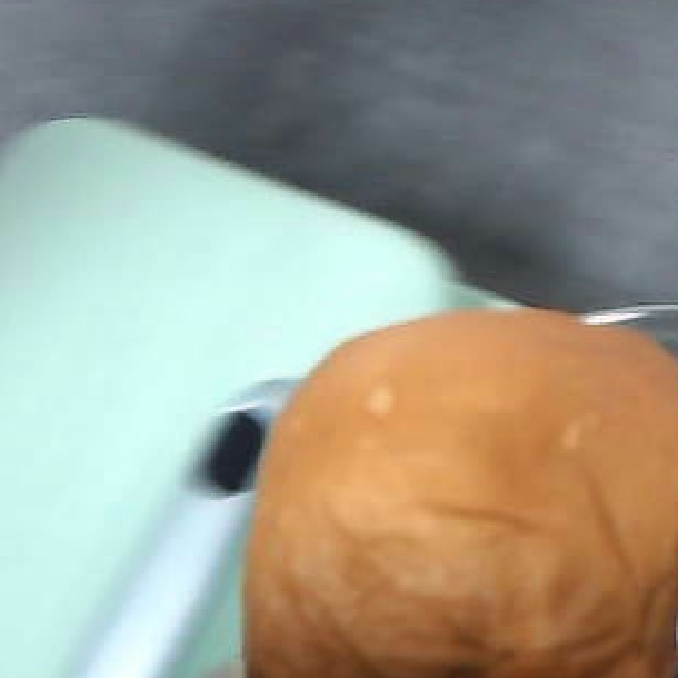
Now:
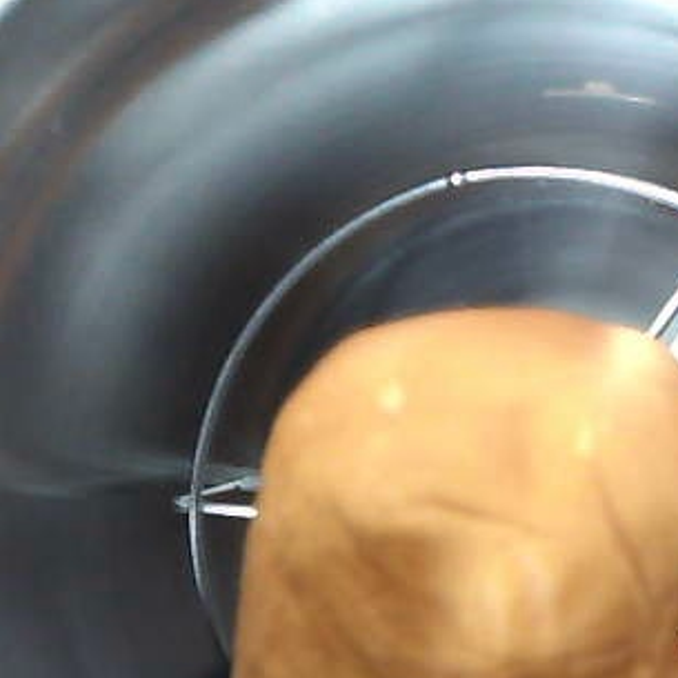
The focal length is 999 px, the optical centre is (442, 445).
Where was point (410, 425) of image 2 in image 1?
moved
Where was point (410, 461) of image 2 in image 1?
moved
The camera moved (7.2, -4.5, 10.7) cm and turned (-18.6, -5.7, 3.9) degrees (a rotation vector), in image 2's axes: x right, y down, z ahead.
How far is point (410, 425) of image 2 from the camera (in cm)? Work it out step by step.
In image 1: it moved, so can't triangulate
Depth ≈ 8.9 cm
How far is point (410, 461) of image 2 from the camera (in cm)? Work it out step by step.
In image 1: it moved, so can't triangulate
Depth ≈ 8.8 cm
